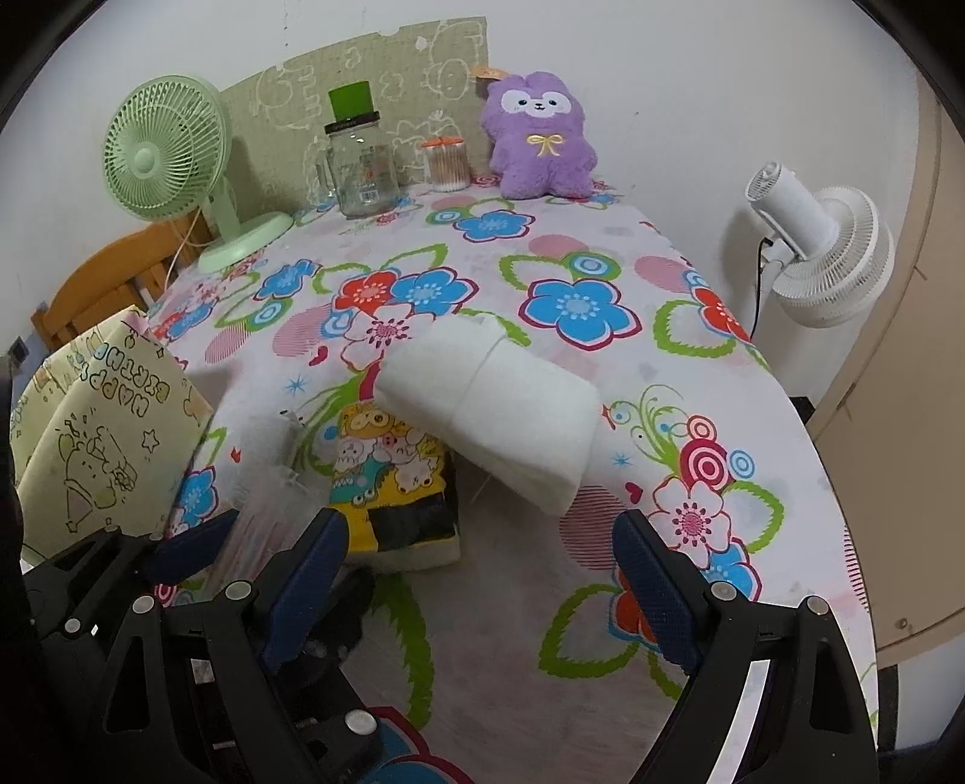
From one end to the other, the rolled white towel is roughly 85 millimeters.
Seen from the camera, of the cotton swab jar and the yellow cartoon tissue pack the further one is the cotton swab jar.
The estimated depth of the rolled white towel from the camera is 137 millimeters.
The purple plush lies at roughly 354 millimeters from the camera.
